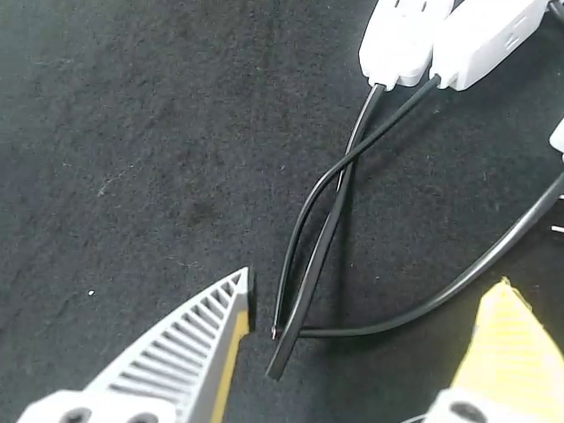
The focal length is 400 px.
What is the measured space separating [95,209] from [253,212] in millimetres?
80

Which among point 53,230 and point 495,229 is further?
point 53,230

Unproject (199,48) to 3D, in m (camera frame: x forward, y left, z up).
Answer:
(0.219, 0.045, 0.089)

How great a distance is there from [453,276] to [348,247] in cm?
4.0

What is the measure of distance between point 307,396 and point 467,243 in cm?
8.4

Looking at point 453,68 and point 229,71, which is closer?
point 453,68

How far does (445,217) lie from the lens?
0.16 meters

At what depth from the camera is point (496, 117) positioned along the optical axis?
0.568ft

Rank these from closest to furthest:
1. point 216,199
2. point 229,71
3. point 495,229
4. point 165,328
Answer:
point 165,328 < point 495,229 < point 216,199 < point 229,71

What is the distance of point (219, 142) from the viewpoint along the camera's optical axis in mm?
196

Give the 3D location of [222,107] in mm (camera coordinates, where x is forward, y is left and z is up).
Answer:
(203, 30, 53)

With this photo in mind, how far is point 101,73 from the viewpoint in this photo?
0.23m

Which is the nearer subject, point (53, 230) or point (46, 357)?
point (46, 357)

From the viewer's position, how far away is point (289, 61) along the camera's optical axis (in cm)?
20.4

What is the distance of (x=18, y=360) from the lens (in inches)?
7.00

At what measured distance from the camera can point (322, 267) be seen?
0.17m

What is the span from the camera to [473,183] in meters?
0.17

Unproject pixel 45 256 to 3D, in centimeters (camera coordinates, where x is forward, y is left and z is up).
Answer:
(19.3, 11.4, -2.2)

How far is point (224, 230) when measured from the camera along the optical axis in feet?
0.59

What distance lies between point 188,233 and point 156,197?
1.04 inches

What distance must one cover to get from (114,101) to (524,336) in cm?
21.1

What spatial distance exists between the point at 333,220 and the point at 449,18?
0.309 feet

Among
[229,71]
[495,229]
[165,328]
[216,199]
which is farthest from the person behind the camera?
[229,71]
